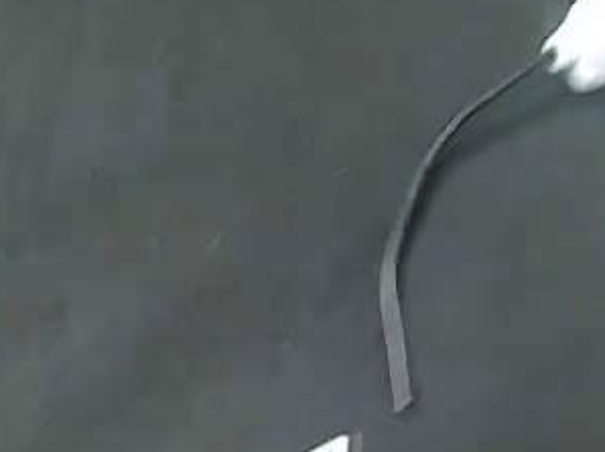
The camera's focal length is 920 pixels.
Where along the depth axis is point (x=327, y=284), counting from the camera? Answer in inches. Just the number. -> 10.1
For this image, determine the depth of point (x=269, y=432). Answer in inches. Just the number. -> 9.3
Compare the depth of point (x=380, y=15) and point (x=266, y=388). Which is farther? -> point (x=380, y=15)
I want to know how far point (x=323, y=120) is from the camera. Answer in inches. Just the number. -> 11.2
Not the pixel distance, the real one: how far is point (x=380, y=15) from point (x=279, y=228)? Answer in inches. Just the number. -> 3.4
